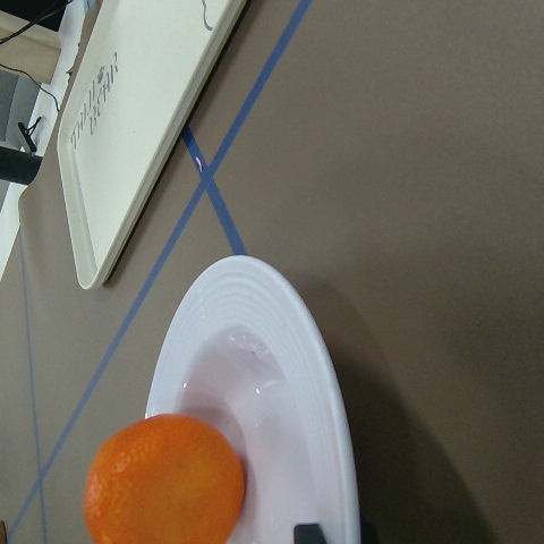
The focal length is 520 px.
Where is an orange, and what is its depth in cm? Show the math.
Pixel: (166, 481)
Edges: (87, 479), (243, 479)
Size in the image = 243 − 87 = 156 px
Physical size ≈ 6.4 cm
Depth = focal length × physical size / size in the image = 520 × 6.4 / 156 = 21.3 cm
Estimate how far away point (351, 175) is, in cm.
23.4
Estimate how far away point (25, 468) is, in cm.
58.9
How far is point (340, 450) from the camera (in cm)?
14.0
